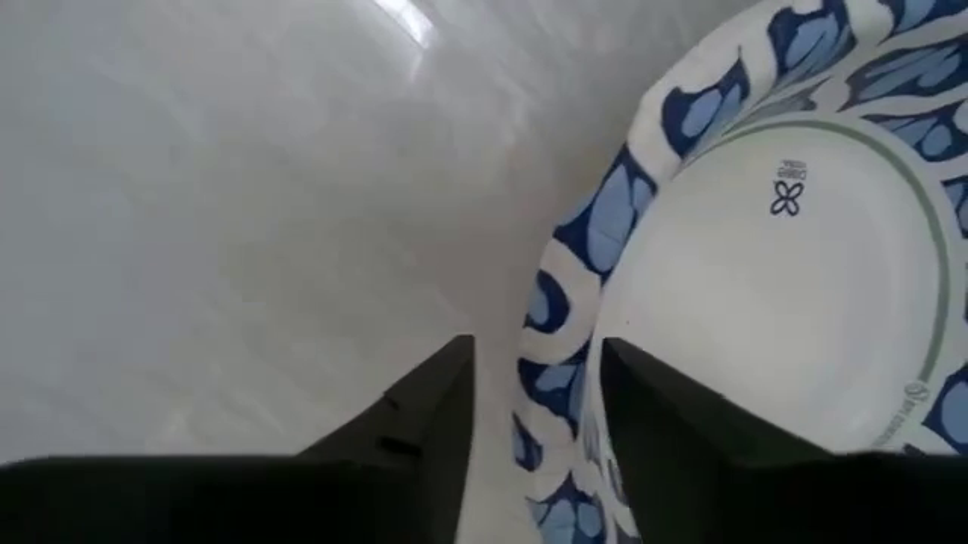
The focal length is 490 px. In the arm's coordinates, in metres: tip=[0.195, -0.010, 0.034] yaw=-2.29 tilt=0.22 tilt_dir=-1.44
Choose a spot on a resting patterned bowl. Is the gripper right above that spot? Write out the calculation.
Resting patterned bowl: pixel (882, 97)
Going straight down, the gripper lands at: (537, 358)
Offset right in the image ≈ 0.098 m
Offset up in the image ≈ 0.062 m
Image right, in the arm's axes = (cos(yaw), sin(yaw)) = (cos(-2.29), sin(-2.29)) = (-0.659, -0.752)
Image up, in the arm's axes = (-sin(yaw), cos(yaw)) = (0.752, -0.659)
Move = offset right * image right + offset up * image up = 0.098 * (-0.659, -0.752) + 0.062 * (0.752, -0.659) = (-0.018, -0.115) m
Target = tip + move = (0.195, -0.010) + (-0.018, -0.115) = (0.177, -0.125) m
Distance to move = sqrt((-0.018)^2 + (-0.115)^2) = 0.116 m
Lined up (within 0.02 m)? 0.116 >= 0.02, so no
